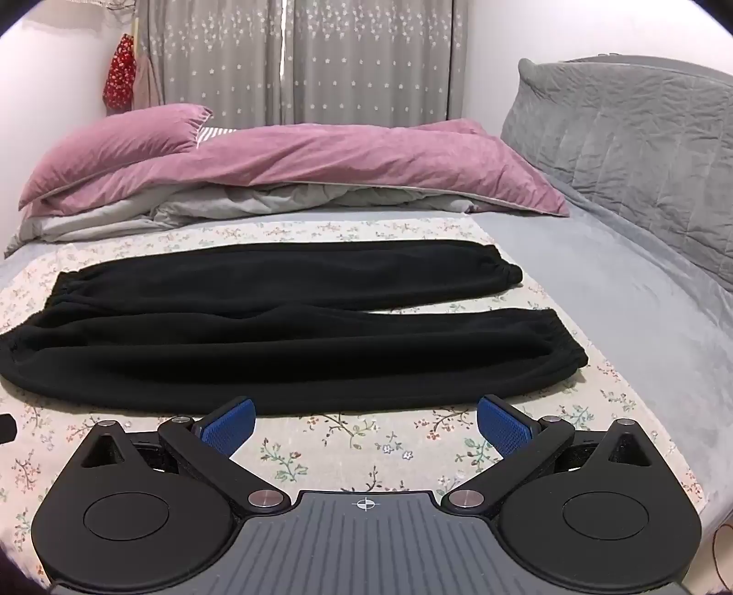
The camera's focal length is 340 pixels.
[request] Depth difference? point (148, 62) vs. point (261, 447). A rough figure will do.
[reply] Point (148, 62) is farther by 1.21 m.
[request] Tell me the distance from the viewpoint to point (309, 201). A rough figure will do.
[reply] That's 0.74 m.
[request] Tell me the distance from the camera to point (513, 124). A rough figure will do.
[reply] It's about 1.33 m away.
